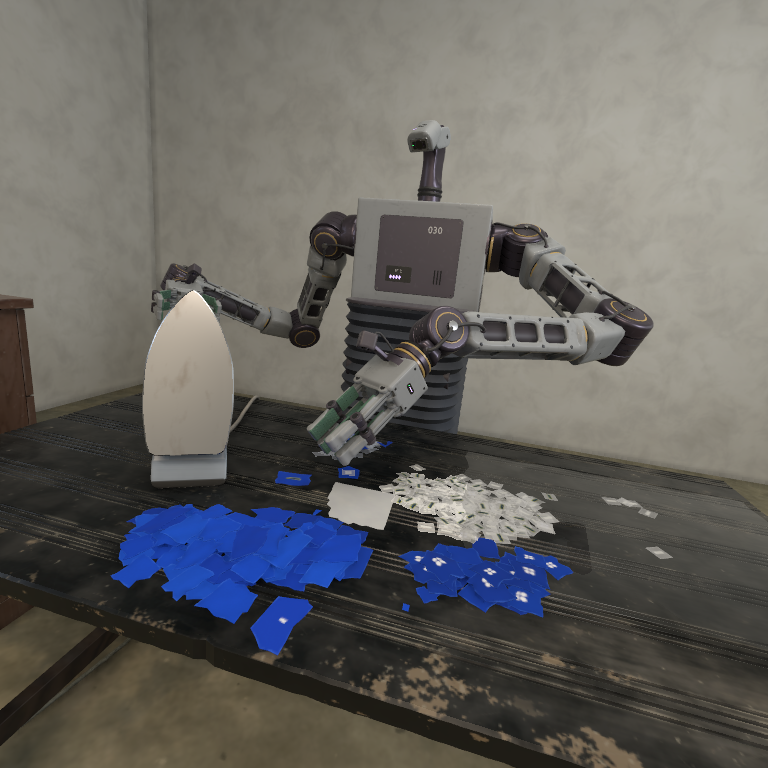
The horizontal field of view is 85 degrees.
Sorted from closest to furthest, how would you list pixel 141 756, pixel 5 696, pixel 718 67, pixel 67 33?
pixel 141 756, pixel 5 696, pixel 718 67, pixel 67 33

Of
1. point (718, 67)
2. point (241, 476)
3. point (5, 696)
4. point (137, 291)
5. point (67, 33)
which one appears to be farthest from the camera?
point (137, 291)

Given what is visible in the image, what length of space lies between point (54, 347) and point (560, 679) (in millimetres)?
2890

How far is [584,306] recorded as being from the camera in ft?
2.751

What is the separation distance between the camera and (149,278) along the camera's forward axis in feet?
9.640

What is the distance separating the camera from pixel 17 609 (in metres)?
1.025

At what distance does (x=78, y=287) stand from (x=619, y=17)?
3.232 meters

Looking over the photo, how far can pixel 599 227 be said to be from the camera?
225.6 cm

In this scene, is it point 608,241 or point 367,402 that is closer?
point 367,402

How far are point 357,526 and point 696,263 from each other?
2502 millimetres

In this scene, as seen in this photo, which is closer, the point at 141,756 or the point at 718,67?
the point at 141,756

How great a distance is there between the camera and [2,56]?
1920 millimetres

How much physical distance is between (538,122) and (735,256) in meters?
1.235

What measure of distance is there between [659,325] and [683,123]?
1.002 meters

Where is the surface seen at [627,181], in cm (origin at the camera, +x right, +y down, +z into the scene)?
(128.0, -106.4, 218.1)

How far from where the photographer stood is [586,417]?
248.1 centimetres

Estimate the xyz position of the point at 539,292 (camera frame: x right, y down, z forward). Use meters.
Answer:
(0.361, -0.213, 0.964)

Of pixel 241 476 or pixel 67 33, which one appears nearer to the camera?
pixel 241 476

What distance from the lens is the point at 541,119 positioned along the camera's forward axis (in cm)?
221.5

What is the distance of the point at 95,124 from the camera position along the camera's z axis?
2.394 m

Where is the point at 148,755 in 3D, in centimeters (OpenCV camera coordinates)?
(-43.9, 69.2, 77.3)

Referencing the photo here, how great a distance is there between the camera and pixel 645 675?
346 millimetres

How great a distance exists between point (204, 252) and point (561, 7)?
8.114ft
